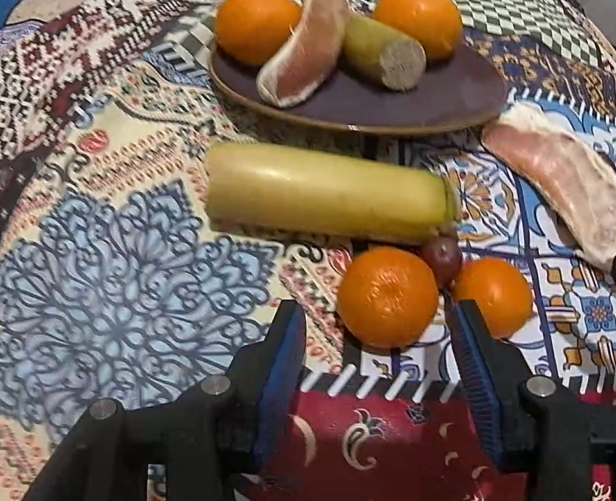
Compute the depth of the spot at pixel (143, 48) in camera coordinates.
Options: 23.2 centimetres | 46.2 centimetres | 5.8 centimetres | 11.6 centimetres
23.2 centimetres
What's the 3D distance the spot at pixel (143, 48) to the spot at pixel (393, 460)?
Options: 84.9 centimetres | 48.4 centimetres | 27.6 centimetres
27.6 centimetres
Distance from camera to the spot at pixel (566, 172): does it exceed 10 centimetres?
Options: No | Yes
Yes
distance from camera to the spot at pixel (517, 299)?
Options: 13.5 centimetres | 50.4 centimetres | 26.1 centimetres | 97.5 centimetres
13.5 centimetres
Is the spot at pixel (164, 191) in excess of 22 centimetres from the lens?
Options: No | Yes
No
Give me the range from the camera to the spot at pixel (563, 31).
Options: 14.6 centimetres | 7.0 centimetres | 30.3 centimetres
30.3 centimetres
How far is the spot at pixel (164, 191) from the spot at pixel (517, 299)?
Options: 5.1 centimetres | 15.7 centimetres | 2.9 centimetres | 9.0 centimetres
15.7 centimetres
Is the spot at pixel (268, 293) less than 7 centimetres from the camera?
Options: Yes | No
No
